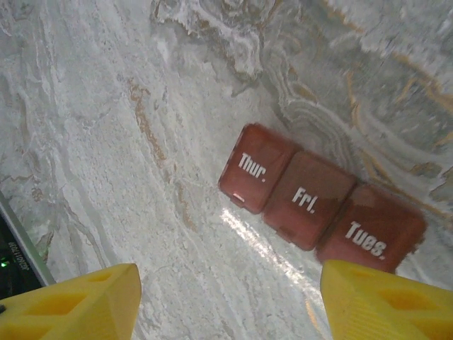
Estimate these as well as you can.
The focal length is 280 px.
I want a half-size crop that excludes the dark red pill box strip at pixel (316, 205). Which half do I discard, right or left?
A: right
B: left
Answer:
A
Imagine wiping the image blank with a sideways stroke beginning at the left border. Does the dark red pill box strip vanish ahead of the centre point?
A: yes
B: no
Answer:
B
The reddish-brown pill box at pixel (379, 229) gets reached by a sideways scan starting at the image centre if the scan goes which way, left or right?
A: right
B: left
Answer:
A
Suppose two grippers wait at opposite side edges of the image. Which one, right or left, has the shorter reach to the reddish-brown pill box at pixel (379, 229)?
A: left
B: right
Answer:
B
